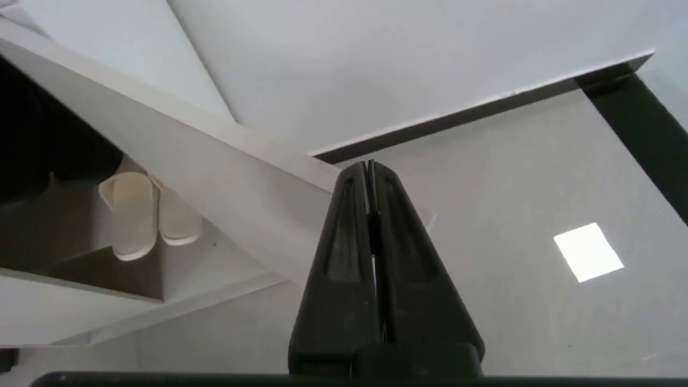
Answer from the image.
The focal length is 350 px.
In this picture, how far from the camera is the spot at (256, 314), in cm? 102.0 cm
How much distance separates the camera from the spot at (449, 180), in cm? 112.3 cm
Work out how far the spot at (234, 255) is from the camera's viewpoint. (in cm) 92.9 cm
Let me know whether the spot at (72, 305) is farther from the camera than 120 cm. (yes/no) no
